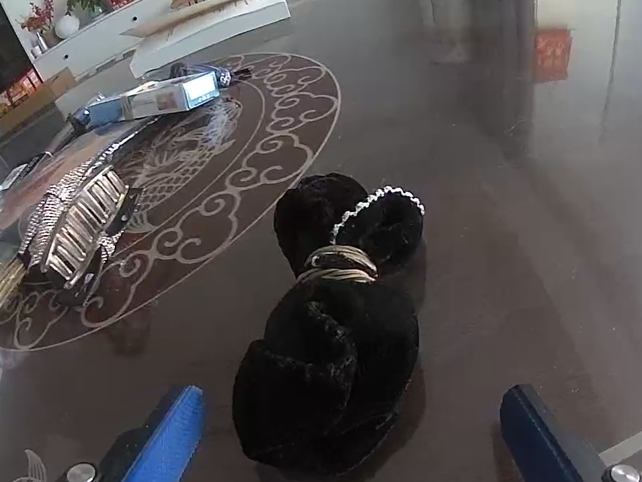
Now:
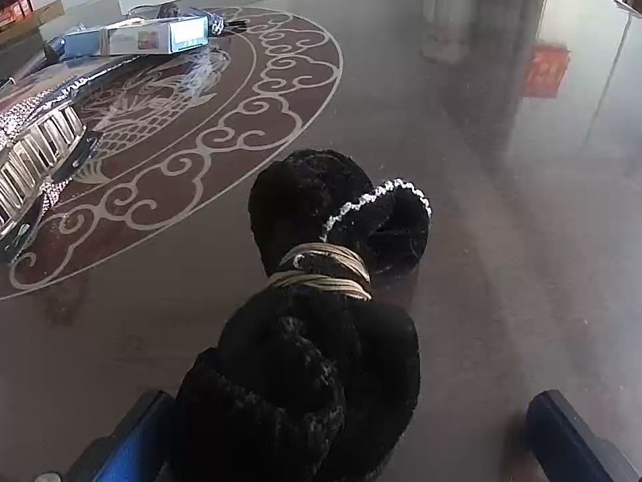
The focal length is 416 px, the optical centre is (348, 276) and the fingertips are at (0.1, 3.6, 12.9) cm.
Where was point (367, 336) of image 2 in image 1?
[373, 307]
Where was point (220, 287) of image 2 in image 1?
[263, 296]
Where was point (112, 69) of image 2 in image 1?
[139, 131]
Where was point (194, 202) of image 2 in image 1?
[232, 233]
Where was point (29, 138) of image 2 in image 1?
[81, 201]
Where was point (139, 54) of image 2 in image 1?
[160, 114]
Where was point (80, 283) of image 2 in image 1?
[144, 316]
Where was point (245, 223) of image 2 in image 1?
[274, 241]
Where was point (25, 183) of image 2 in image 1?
[84, 239]
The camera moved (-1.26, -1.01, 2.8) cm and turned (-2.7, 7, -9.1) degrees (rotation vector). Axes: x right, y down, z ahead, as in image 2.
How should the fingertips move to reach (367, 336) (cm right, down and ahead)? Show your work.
Match in image 1: (373, 307)
Lens distortion: small
With the camera's turn undone = (373, 307) rotated by (2.7, -7, 9.1) degrees = (319, 287)
Parallax in y = 287 - 336 = -49 px
Pixels from centre = 287 - 276 = 11 px
Depth = (focal length × move down - pixels from centre × move ahead) / parallax = (416 × (-1.01) - 11 × 2.8) / (-49) = (-420.16 - 30.8) / (-49) = -450.96 / (-49) = 9.2 cm
Right of the camera = (x - centre x) × depth / focal length = (367 - 348) × 9.2 / 416 = 0.4 cm
Down from the camera = (y - centre y) × depth / focal length = (336 - 276) × 9.2 / 416 = 1.3 cm
Offset = (right, down, depth) - fingertips = (0.4, 1.3, 9.2) - (0.1, 3.6, 12.9) = (0.3, -2.3, -3.7) cm
Between the fingers? no
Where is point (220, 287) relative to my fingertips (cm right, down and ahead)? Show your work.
Match in image 1: (263, 296)
Lens distortion: small
With the camera's turn undone = (263, 296) rotated by (2.7, -7, 9.1) degrees = (208, 259)
Parallax in y = 259 - 287 = -28 px
Pixels from centre = 259 - 276 = -17 px
Depth = (focal length × move down - pixels from centre × move ahead) / parallax = (416 × (-1.01) - (-17) × 2.8) / (-28) = (-420.16 - (-47.6)) / (-28) = -372.56 / (-28) = 13.3 cm
Right of the camera = (x - centre x) × depth / focal length = (220 - 348) × 13.3 / 416 = -4.1 cm
Down from the camera = (y - centre y) × depth / focal length = (287 - 276) × 13.3 / 416 = 0.4 cm
Offset = (right, down, depth) - fingertips = (-4.1, 0.4, 13.3) - (0.1, 3.6, 12.9) = (-4.2, -3.2, 0.4) cm
Between the fingers? no
